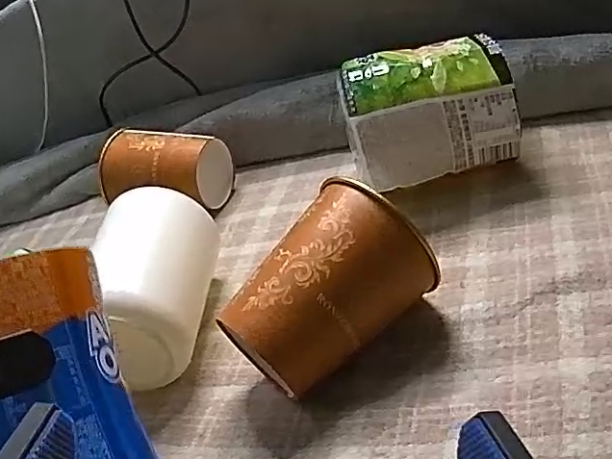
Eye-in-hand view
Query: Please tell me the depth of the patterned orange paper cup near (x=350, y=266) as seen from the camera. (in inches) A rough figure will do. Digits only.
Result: 9
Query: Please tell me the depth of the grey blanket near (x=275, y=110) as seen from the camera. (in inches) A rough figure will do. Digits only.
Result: 17
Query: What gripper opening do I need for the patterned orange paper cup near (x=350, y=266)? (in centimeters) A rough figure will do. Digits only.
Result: 6
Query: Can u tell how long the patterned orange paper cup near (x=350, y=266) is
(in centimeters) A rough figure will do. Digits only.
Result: 9
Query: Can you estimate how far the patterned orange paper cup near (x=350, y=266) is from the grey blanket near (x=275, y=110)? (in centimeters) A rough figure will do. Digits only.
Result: 22
